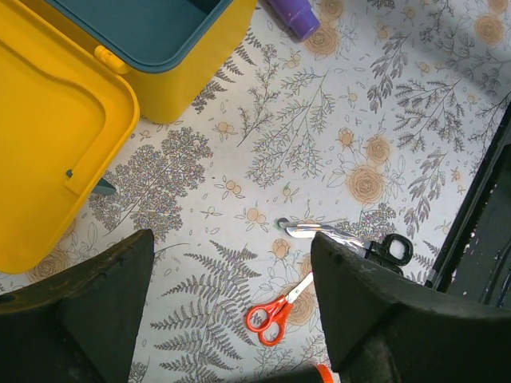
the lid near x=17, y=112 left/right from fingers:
157 millimeters to the left
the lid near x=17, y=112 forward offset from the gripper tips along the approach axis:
125 millimeters
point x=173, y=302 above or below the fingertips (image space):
below
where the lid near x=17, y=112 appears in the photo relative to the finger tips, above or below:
above
